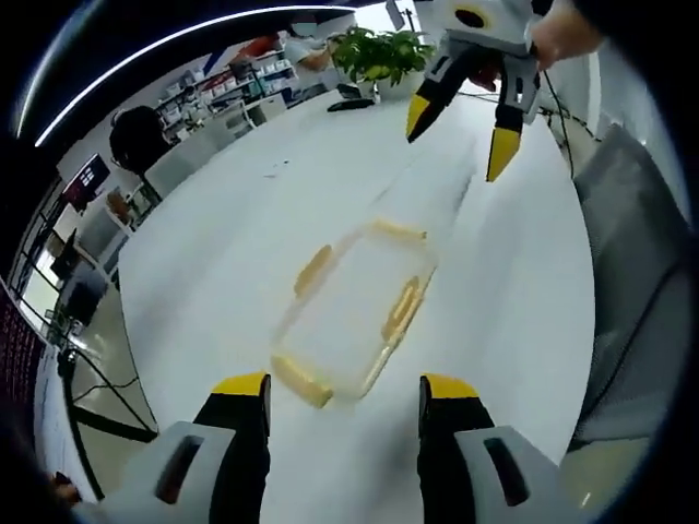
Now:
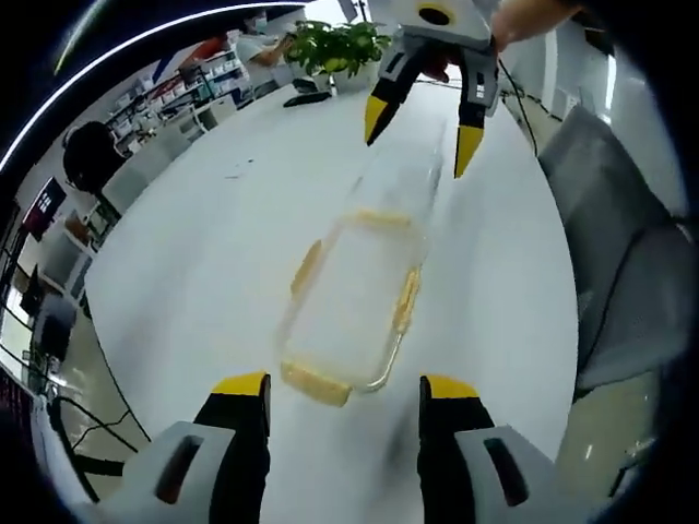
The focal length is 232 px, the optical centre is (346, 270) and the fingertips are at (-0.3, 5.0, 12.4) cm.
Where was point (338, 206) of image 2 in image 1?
[360, 214]
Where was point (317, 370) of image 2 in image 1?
[305, 370]
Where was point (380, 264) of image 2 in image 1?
[386, 274]
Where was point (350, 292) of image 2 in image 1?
[351, 298]
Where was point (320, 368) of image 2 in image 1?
[308, 368]
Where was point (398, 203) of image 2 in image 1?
[418, 215]
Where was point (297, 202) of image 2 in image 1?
[322, 206]
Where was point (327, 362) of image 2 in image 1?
[316, 363]
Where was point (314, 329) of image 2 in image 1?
[310, 330]
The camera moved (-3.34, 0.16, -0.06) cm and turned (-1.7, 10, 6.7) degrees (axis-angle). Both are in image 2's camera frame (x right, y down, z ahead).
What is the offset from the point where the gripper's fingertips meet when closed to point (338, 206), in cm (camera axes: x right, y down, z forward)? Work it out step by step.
Match in image 1: (360, 214)
Lens distortion: small
Corrected for the turn = (360, 214) rotated by (1.7, -10, -6.7) degrees = (312, 207)
Shift in x = 312 - 338 = -26 px
Pixels from centre = 312 - 346 = -34 px
Depth = (focal length × move right - pixels from centre × move ahead) / shift = (232 × (-3.34) - (-34) × (-0.06)) / (-26) = (-774.88 - 2.04) / (-26) = -776.92 / (-26) = 29.9 cm
Right of the camera ≈ -1.2 cm
Down from the camera ≈ -8.4 cm
From the fingertips = (right, down, depth) - fingertips = (-1.2, -8.4, 29.9) - (-0.3, 5.0, 12.4) = (-0.9, -13.4, 17.5) cm
If I closed now, would that point be between the fingertips? no
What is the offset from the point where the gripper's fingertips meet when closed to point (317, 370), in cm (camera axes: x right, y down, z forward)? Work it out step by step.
Match in image 1: (305, 370)
Lens distortion: small
Corrected for the turn = (305, 370) rotated by (1.7, -10, -6.7) degrees = (275, 373)
Shift in x = 275 - 317 = -42 px
Pixels from centre = 275 - 346 = -71 px
Depth = (focal length × move right - pixels from centre × move ahead) / shift = (232 × (-3.34) - (-71) × (-0.06)) / (-42) = (-774.88 - 4.26) / (-42) = -779.14 / (-42) = 18.6 cm
Right of the camera ≈ -2.6 cm
Down from the camera ≈ 8.6 cm
From the fingertips = (right, down, depth) - fingertips = (-2.6, 8.6, 18.6) - (-0.3, 5.0, 12.4) = (-2.3, 3.6, 6.2) cm
If I closed now, would that point be between the fingertips? no
